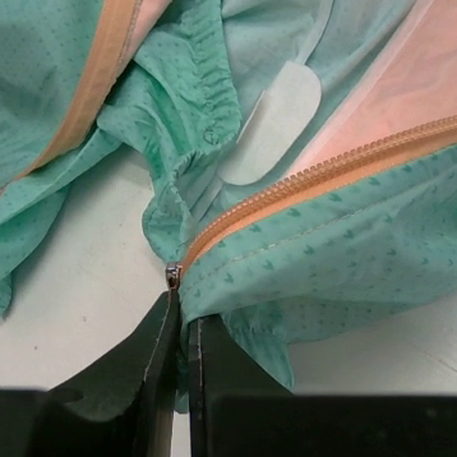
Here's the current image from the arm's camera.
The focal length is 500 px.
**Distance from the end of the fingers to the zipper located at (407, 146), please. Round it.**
About 7 cm

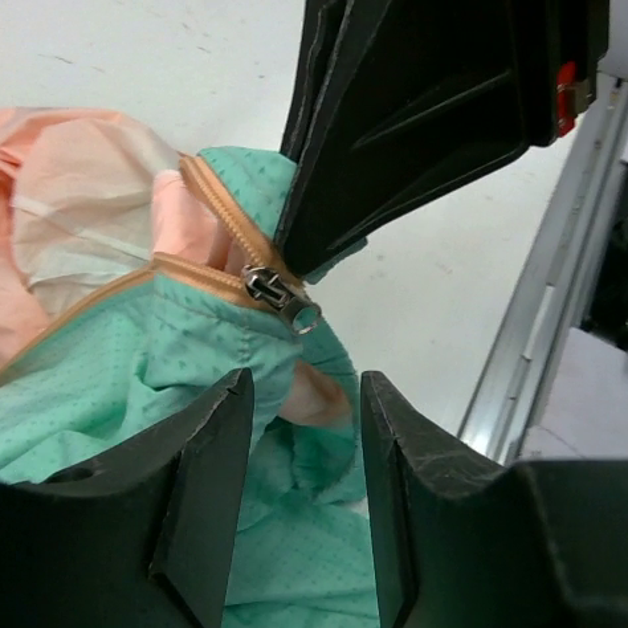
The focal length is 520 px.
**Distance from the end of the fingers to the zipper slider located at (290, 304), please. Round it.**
About 2 cm

